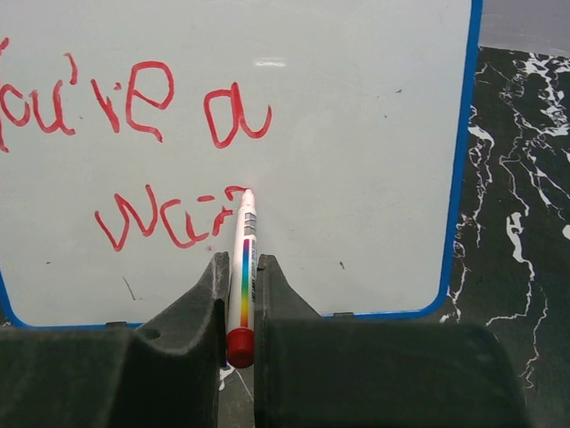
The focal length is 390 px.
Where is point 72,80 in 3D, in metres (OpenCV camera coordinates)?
(-0.117, -0.073, 0.207)

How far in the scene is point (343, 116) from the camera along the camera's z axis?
0.728 feet

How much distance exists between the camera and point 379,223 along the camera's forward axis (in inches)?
9.61

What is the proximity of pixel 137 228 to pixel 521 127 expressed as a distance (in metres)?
0.394

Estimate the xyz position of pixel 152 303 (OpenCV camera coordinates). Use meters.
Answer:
(-0.088, 0.060, 0.253)

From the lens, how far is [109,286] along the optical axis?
24.8 centimetres

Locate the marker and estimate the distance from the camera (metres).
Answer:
[248, 242], 0.166 metres

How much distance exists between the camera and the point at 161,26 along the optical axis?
0.202 m

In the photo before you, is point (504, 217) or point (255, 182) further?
point (504, 217)

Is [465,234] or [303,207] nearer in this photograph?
[303,207]

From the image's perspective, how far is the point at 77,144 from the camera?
0.715ft

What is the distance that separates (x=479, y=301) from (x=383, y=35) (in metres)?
0.206

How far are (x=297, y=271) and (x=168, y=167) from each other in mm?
104

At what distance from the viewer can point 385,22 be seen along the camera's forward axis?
0.677 feet

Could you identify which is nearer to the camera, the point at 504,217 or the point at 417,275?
the point at 417,275

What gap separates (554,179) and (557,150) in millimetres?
43

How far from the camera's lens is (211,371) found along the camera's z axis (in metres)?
0.066

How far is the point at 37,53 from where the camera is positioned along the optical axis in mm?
201
